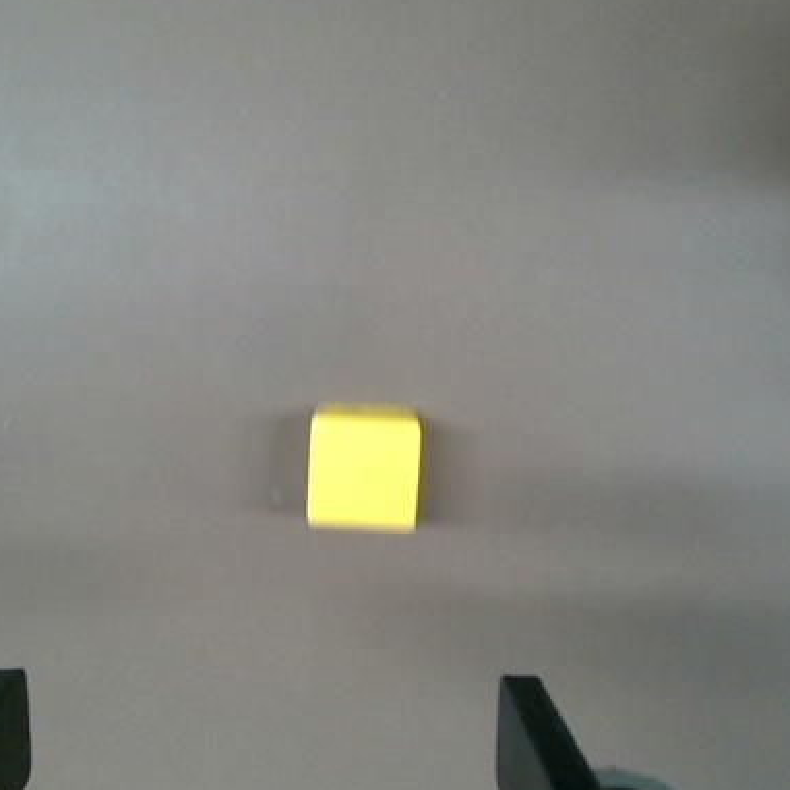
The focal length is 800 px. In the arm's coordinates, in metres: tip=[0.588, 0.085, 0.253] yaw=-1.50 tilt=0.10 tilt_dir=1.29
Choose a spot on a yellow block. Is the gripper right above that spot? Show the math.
Yellow block: at (362, 447)
Spot straight below the gripper: (335, 501)
Offset right in the image ≈ 0.013 m
Offset up in the image ≈ 0.024 m
Image right, in the arm's axes = (cos(yaw), sin(yaw)) = (cos(-1.50), sin(-1.50)) = (0.071, -0.997)
Image up, in the arm's axes = (-sin(yaw), cos(yaw)) = (0.997, 0.071)
Move = offset right * image right + offset up * image up = 0.013 * (0.071, -0.997) + 0.024 * (0.997, 0.071) = (0.025, -0.011) m
Goal = tip + move = (0.588, 0.085) + (0.025, -0.011) = (0.613, 0.074) m
Distance to move = sqrt(0.025^2 + (-0.011)^2) = 0.027 m
Lined up (within 0.02 m)? 0.027 >= 0.02, so no
